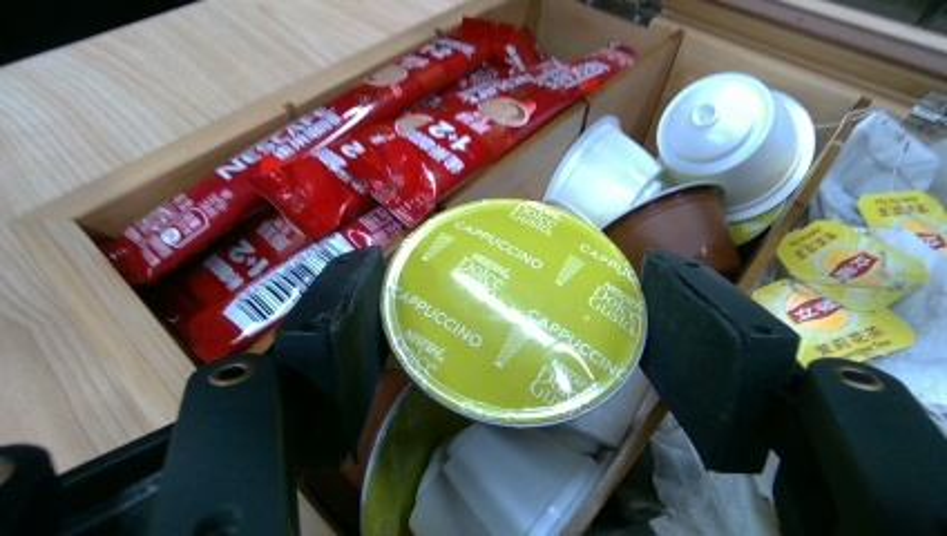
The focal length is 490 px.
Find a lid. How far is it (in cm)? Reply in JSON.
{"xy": [514, 316], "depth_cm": 8.3}
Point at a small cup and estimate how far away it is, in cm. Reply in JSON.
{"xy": [675, 224], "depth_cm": 14.9}
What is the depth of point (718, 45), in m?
0.189
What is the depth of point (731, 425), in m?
0.069
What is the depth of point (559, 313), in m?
0.084
